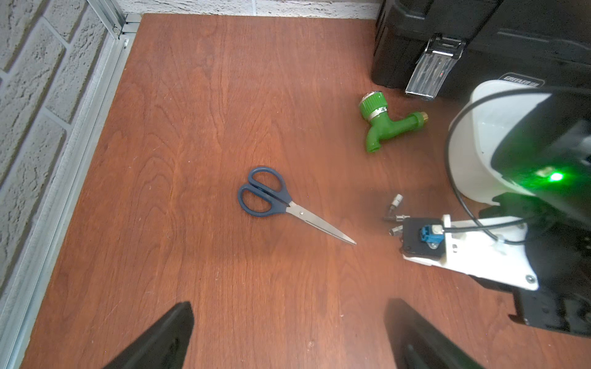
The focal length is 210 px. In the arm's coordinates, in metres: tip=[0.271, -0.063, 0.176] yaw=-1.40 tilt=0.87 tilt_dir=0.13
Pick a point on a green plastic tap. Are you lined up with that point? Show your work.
Green plastic tap: at (386, 128)
Going straight down, the gripper lands at: (285, 292)
Offset right in the image ≈ 0.149 m
Offset up in the image ≈ 0.207 m
Image right, in the arm's axes = (cos(yaw), sin(yaw)) = (cos(-1.40), sin(-1.40)) = (0.170, -0.985)
Image up, in the arm's axes = (-sin(yaw), cos(yaw)) = (0.985, 0.170)
Move = offset right * image right + offset up * image up = 0.149 * (0.170, -0.985) + 0.207 * (0.985, 0.170) = (0.229, -0.112) m
New position = tip + move = (0.271, -0.063) + (0.229, -0.112) = (0.500, -0.175) m
Length of the move = sqrt(0.229^2 + (-0.112)^2) = 0.255 m
Lined up (within 0.02 m)? 0.255 >= 0.02, so no
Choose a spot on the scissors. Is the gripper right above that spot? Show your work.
Scissors: at (280, 200)
Going straight down, the gripper lands at: (285, 292)
Offset right in the image ≈ -0.008 m
Offset up in the image ≈ 0.106 m
Image right, in the arm's axes = (cos(yaw), sin(yaw)) = (cos(-1.40), sin(-1.40)) = (0.170, -0.985)
Image up, in the arm's axes = (-sin(yaw), cos(yaw)) = (0.985, 0.170)
Move = offset right * image right + offset up * image up = -0.008 * (0.170, -0.985) + 0.106 * (0.985, 0.170) = (0.103, 0.026) m
New position = tip + move = (0.271, -0.063) + (0.103, 0.026) = (0.374, -0.037) m
Length of the move = sqrt(0.103^2 + 0.026^2) = 0.106 m
Lined up (within 0.02 m)? 0.106 >= 0.02, so no
